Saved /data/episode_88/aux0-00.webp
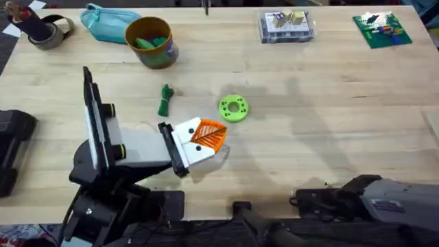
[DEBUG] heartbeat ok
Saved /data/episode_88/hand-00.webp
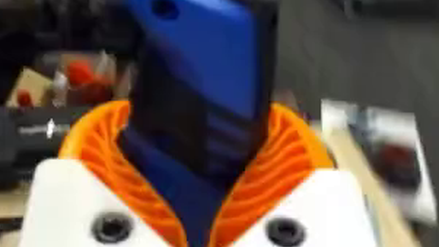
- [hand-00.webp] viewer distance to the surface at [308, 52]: 11.9ft
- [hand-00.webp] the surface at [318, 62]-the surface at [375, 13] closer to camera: The surface at [318, 62]
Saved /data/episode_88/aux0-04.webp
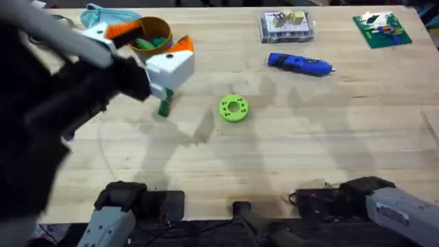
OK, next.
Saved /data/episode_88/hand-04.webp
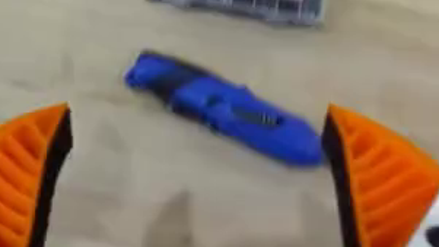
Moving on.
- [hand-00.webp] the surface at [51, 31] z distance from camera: 9.1ft
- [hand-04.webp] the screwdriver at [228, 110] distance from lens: 1.7ft
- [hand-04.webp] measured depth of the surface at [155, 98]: 1.8ft
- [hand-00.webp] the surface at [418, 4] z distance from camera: 13.7ft
